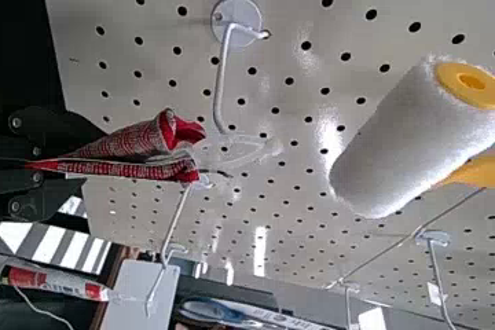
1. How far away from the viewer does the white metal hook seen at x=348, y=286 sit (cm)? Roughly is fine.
48 centimetres
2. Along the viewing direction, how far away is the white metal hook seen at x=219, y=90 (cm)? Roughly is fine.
15 centimetres
